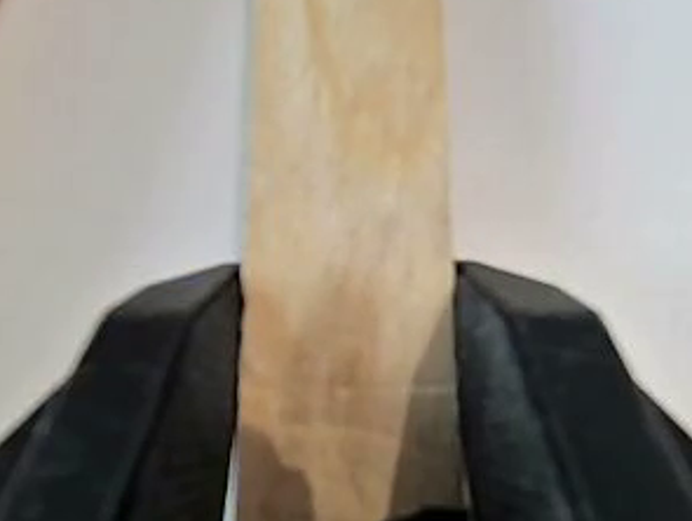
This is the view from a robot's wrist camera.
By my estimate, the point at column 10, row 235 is 98 millimeters from the camera.
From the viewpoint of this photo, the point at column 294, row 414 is 88 millimeters away.
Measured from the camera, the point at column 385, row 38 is 101 millimeters away.
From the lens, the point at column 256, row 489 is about 85 millimeters away.
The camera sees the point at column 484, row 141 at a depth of 103 millimeters.
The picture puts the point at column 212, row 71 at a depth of 106 millimeters.
